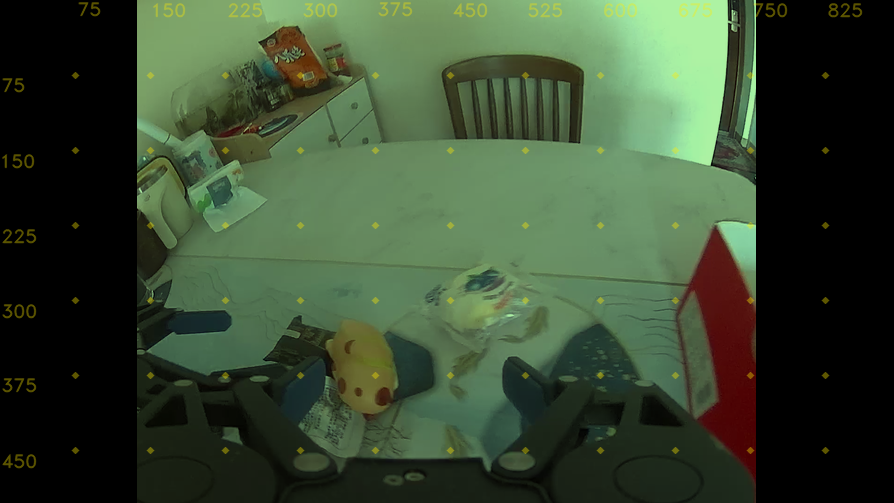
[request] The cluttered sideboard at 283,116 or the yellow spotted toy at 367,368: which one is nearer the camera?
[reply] The yellow spotted toy sits closer.
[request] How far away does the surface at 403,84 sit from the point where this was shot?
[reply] Close to 112.3 cm.
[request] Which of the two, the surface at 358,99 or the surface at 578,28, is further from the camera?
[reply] The surface at 358,99 is more distant.
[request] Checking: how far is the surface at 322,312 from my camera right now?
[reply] 33.5 cm from the camera.
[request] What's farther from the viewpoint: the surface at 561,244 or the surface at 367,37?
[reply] The surface at 367,37 is farther.
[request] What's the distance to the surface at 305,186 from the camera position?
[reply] Roughly 54.5 cm.
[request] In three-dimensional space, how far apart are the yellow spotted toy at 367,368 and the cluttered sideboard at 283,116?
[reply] Best guess: 85.9 cm.
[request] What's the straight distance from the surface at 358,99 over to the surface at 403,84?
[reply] I get 17.1 cm.
